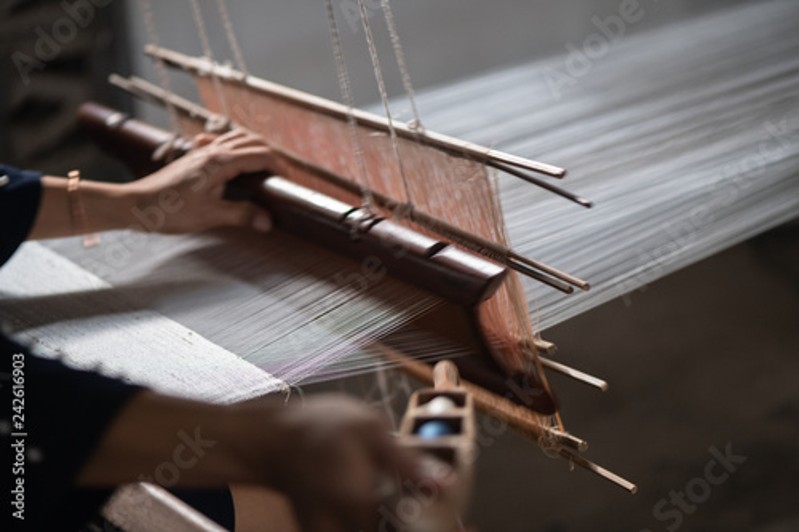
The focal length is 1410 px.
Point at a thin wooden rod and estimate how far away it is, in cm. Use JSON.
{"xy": [382, 198], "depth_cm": 131.4}
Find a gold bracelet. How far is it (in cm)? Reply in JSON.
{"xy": [79, 210], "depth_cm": 136.0}
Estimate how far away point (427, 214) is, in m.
1.274
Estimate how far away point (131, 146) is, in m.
1.570
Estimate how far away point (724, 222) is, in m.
1.417
